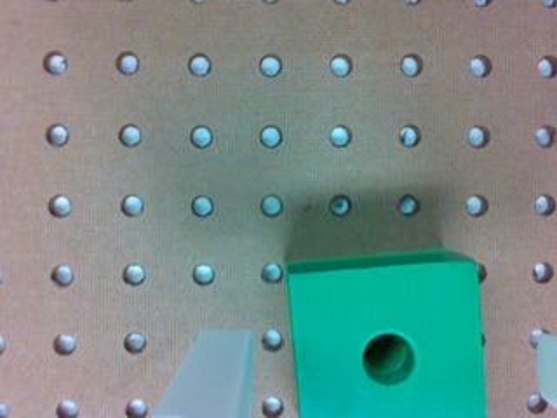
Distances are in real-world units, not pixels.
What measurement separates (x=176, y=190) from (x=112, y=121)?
3.3 cm

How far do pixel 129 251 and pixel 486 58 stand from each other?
0.483 ft

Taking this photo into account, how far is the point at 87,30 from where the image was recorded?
189 mm

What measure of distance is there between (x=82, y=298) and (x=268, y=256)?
2.73 inches

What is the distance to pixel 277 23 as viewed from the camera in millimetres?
191

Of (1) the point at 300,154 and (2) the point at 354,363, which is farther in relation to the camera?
(1) the point at 300,154

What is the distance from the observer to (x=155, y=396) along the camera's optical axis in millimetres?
199

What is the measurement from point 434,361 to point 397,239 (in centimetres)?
4.7

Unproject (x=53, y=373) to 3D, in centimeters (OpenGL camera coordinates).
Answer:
(-8.3, -6.1, -19.7)

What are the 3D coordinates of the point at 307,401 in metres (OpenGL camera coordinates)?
(0.009, -0.061, -0.170)

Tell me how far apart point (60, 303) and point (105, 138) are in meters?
0.062

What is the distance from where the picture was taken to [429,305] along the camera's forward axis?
168mm

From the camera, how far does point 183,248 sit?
0.641 ft

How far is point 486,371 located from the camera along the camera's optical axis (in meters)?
0.204

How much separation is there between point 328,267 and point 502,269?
0.072 meters

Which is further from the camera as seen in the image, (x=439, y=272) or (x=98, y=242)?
(x=98, y=242)

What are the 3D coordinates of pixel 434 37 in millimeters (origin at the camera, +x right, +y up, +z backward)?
(56, 61, -193)

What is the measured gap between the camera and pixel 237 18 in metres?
0.190

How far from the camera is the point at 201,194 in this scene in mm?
194

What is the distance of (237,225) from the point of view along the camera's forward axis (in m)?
0.196
